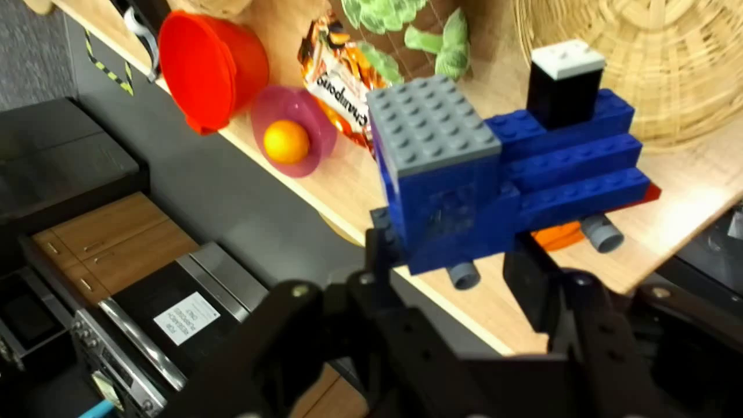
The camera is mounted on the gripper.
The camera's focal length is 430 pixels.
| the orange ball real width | 5.7 cm |
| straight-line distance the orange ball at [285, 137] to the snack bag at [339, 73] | 12.0 cm |
